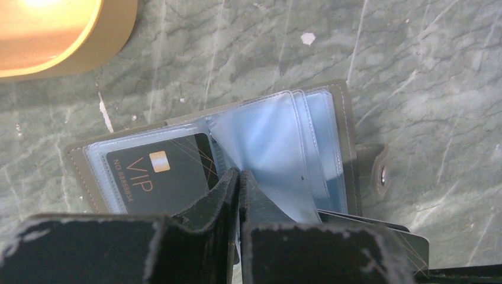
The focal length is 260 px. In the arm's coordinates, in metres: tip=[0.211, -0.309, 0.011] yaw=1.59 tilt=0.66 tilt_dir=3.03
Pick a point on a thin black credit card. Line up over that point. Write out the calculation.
Thin black credit card: pixel (164, 170)
Where the gripper would land: (239, 170)
Gap right in the image ≈ -0.041 m
Gap up in the image ≈ 0.006 m
Image right, in the arm's axes = (cos(yaw), sin(yaw)) = (cos(1.59), sin(1.59)) = (-0.019, 1.000)
Image up, in the arm's axes = (-sin(yaw), cos(yaw)) = (-1.000, -0.019)
Move = gap right × image right + gap up × image up = -0.041 × (-0.019, 1.000) + 0.006 × (-1.000, -0.019) = (-0.005, -0.041) m
Goal = tip + move = (0.211, -0.309) + (-0.005, -0.041) = (0.206, -0.350) m
Length of the move = √((-0.005)² + (-0.041)²) = 0.041 m
Lined up before the move (within 0.02 m)? 0.041 ≥ 0.02, so no
